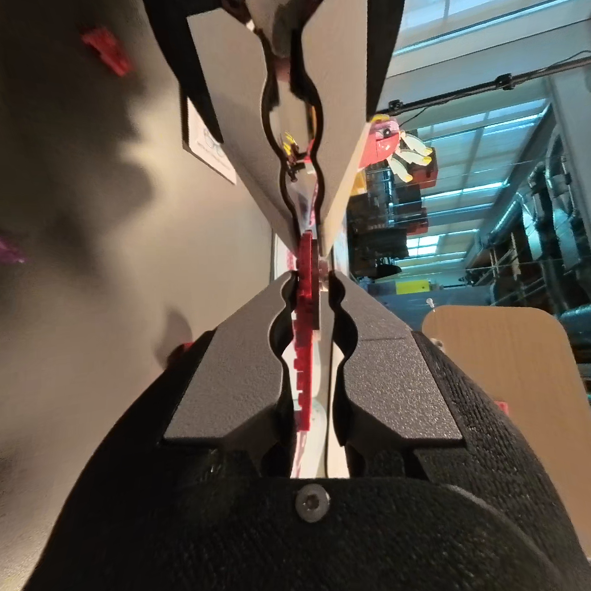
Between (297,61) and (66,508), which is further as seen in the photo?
(297,61)

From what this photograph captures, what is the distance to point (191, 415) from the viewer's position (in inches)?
2.78

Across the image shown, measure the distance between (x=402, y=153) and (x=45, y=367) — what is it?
34.8 centimetres

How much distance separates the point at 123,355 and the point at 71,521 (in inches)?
3.28

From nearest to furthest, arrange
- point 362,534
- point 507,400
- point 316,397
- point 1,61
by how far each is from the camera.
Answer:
point 362,534, point 1,61, point 316,397, point 507,400

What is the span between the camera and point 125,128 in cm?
14.3

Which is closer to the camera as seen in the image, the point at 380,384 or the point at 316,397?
the point at 380,384

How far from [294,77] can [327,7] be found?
0.029 m

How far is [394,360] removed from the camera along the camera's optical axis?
8.2cm

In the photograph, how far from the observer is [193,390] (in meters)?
0.077

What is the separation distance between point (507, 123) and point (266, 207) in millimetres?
5177

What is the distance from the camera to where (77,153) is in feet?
0.395

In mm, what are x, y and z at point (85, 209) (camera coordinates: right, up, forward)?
(-81, 33, 121)

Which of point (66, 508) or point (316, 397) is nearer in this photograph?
point (66, 508)

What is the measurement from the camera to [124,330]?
13.1cm

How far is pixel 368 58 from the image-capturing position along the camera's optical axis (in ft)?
0.365

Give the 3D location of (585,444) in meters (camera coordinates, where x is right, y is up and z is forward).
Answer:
(0.417, -0.214, 0.384)

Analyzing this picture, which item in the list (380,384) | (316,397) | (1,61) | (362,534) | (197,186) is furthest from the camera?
(316,397)

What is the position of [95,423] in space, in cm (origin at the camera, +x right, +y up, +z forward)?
(-7.5, -4.9, 11.5)

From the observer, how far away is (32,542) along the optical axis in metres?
0.094

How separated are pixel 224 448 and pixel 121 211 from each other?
11.8 centimetres

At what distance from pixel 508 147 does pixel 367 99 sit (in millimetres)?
5585

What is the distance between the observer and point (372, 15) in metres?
0.106
